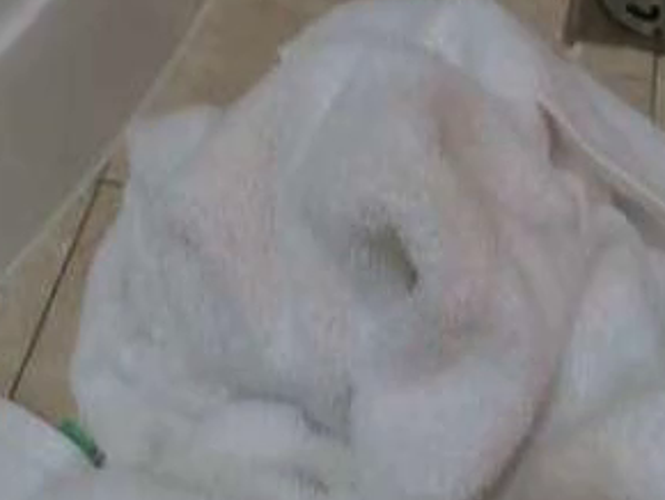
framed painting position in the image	Not visible.
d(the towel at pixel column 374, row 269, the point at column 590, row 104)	14 cm.
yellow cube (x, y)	Not in view.
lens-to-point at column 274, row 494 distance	23 cm.
